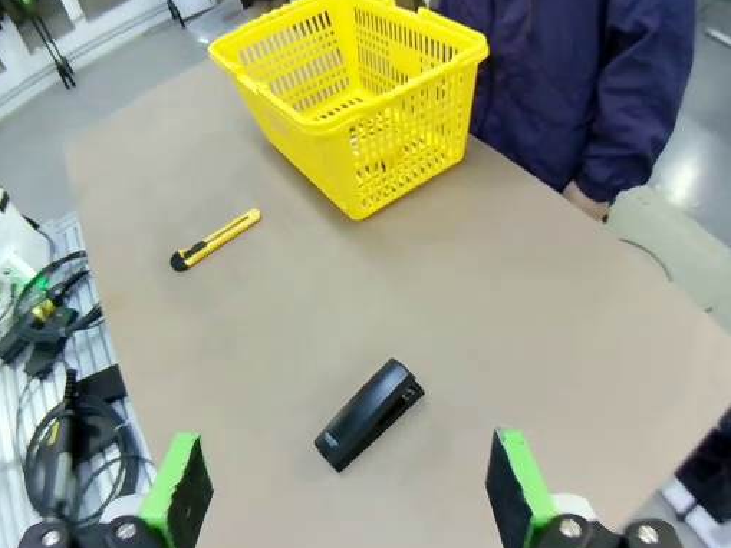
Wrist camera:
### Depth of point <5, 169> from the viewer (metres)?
Looks like 2.86 m.

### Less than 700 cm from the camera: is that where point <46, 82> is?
Yes.

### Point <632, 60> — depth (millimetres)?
The camera is 617 mm from point <632, 60>.

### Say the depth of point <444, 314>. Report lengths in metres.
Point <444, 314> sits about 0.57 m away.

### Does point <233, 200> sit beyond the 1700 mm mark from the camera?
No.

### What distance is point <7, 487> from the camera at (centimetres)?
Maybe 67 cm.

